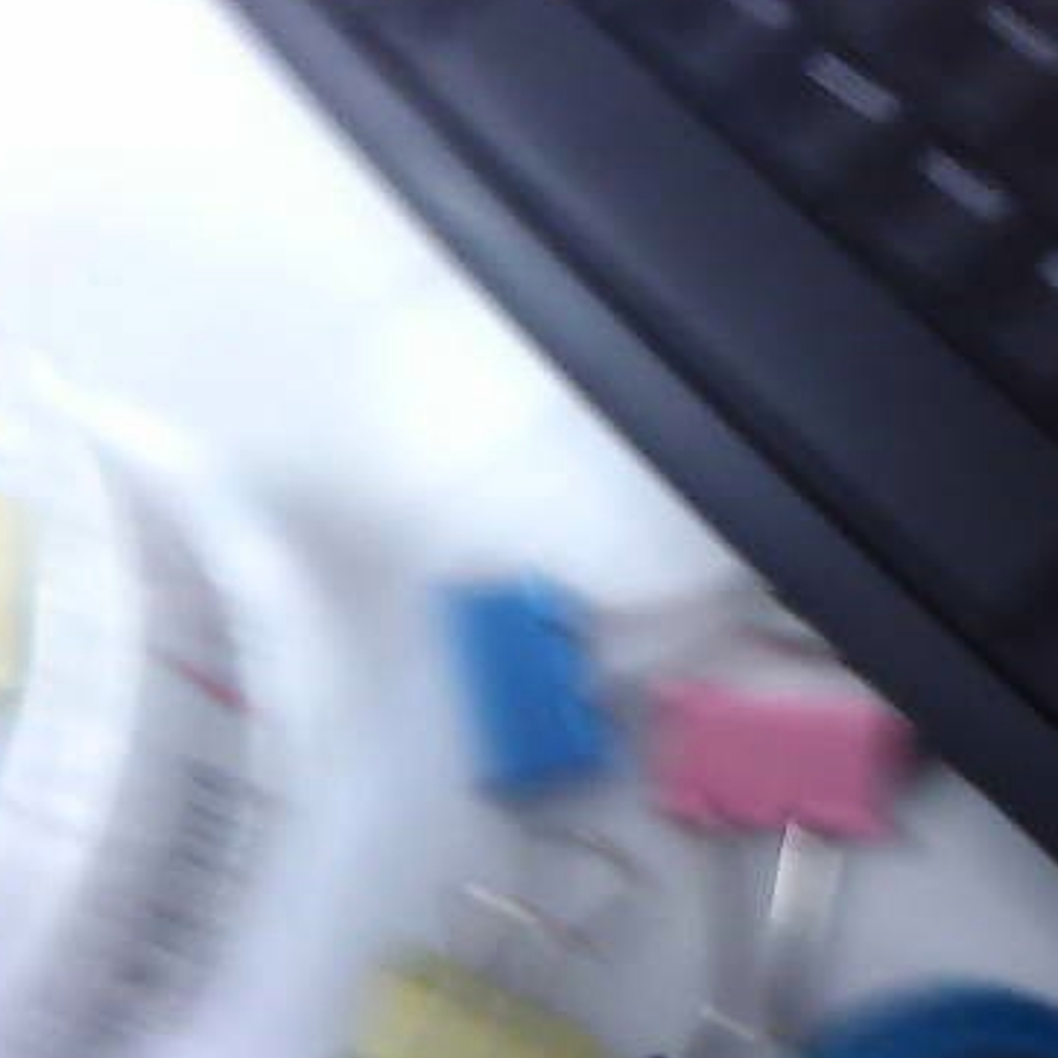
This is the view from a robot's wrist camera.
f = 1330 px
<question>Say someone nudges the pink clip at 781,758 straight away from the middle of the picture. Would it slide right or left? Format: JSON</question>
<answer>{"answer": "right"}</answer>
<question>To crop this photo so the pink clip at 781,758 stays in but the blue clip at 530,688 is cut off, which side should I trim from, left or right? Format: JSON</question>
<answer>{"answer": "left"}</answer>
